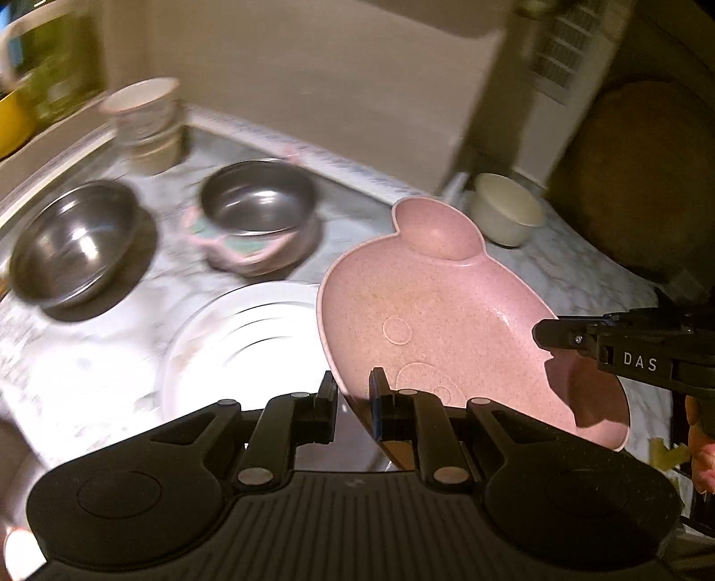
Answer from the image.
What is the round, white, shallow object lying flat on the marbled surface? The round, white, shallow object is a plate.
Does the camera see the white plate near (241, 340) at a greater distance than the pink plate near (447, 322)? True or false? true
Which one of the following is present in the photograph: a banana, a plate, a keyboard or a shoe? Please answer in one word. Plate
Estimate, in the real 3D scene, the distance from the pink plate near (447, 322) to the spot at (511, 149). 431 millimeters
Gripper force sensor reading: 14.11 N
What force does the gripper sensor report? The gripper sensor reports a force of 14.11 N.
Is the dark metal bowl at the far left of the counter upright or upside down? The dark metal bowl at the far left is upright.
